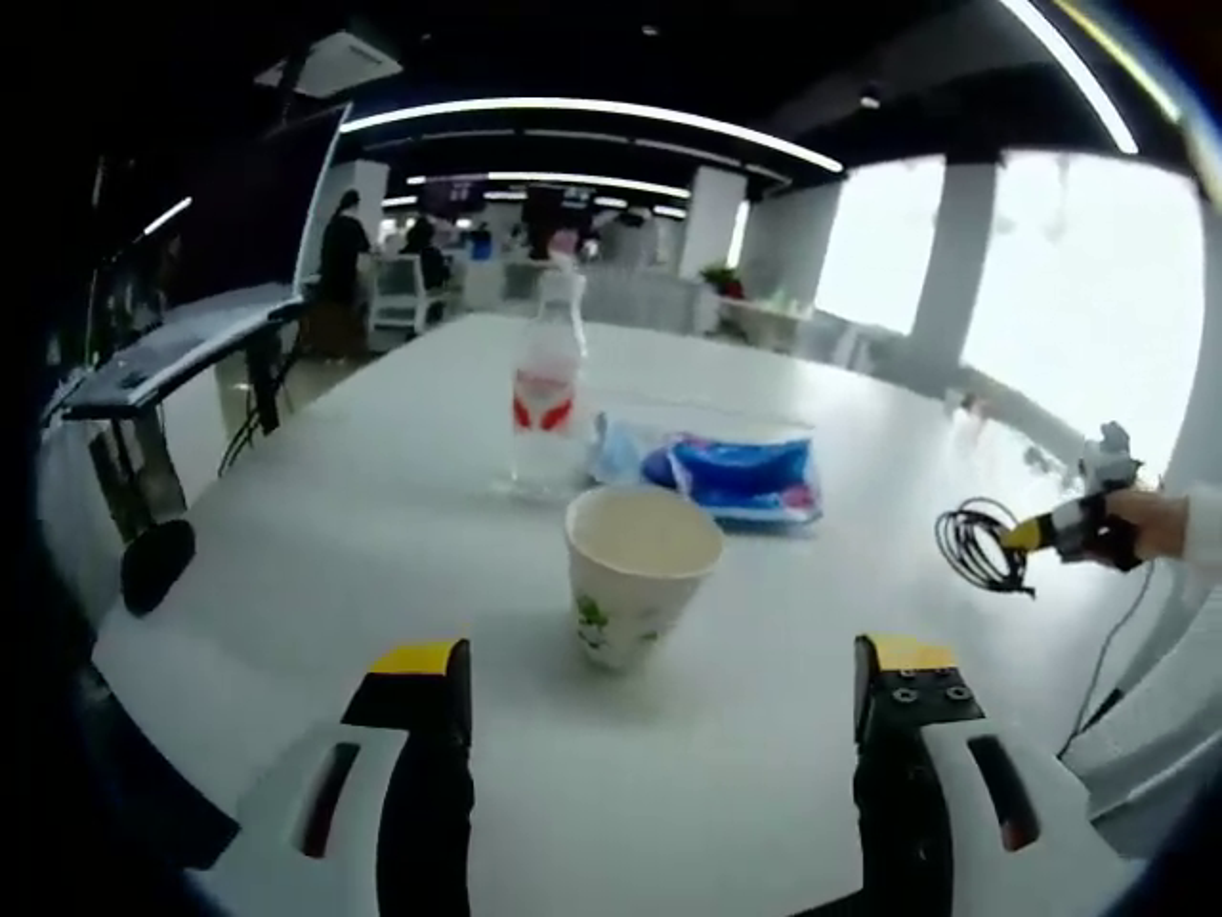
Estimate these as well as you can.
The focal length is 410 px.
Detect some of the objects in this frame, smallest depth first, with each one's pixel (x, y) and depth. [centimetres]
white paper cup: [638, 554]; 22.2 cm
clear plastic bottle: [547, 442]; 29.6 cm
blue wipes package: [766, 484]; 35.2 cm
white chair: [400, 302]; 219.8 cm
black computer monitor: [447, 199]; 255.8 cm
green potted plant: [724, 279]; 338.4 cm

